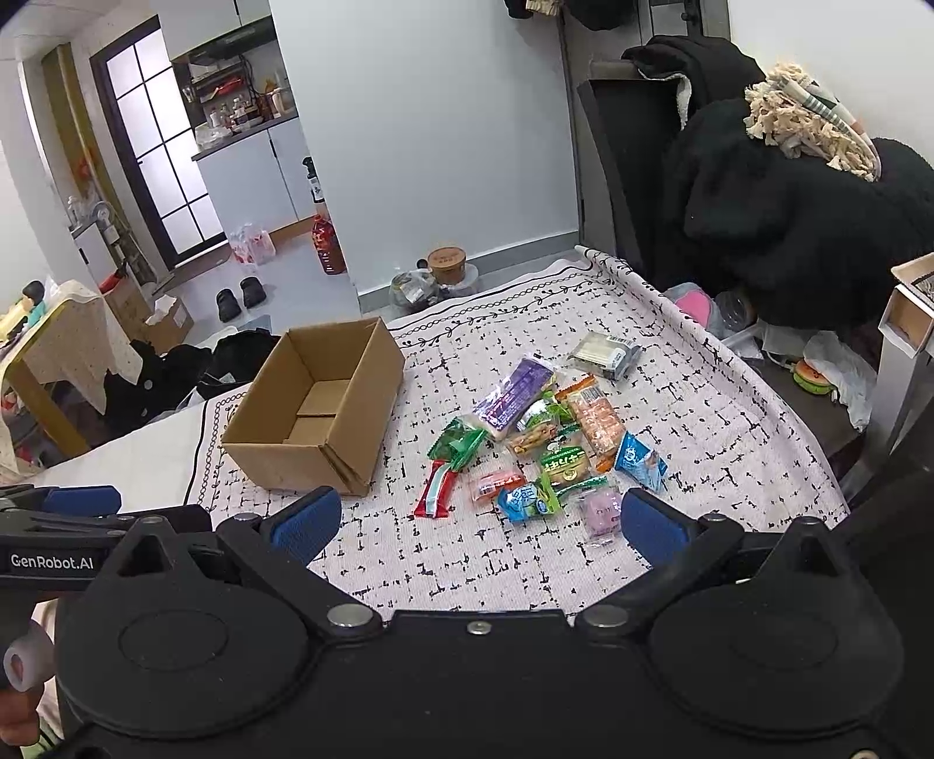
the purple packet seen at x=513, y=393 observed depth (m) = 0.48
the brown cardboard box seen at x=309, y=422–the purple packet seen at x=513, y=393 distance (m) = 0.28
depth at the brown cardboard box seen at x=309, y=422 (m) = 0.56
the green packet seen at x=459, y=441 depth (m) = 0.45
